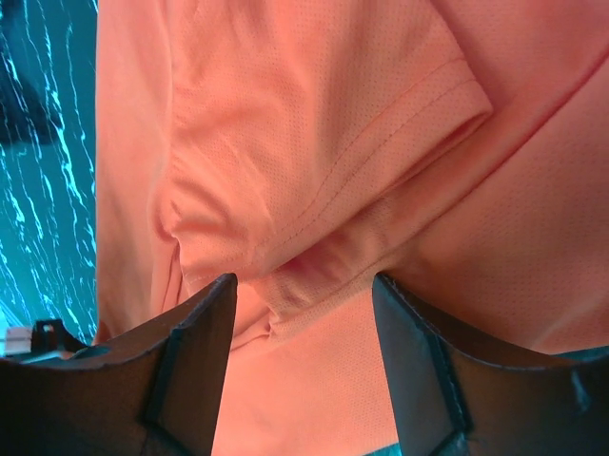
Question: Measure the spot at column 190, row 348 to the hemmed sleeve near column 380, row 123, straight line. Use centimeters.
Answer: It comes to 8.4 cm.

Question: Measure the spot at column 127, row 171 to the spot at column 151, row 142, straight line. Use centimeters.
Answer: It comes to 4.1 cm.

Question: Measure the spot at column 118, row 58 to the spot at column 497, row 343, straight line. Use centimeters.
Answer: It comes to 22.1 cm.

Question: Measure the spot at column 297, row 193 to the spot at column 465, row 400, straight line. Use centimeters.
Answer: It comes to 9.2 cm.

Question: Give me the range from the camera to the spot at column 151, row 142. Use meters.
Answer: Depth: 0.204 m.

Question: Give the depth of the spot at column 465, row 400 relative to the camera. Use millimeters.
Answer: Roughly 64 mm.

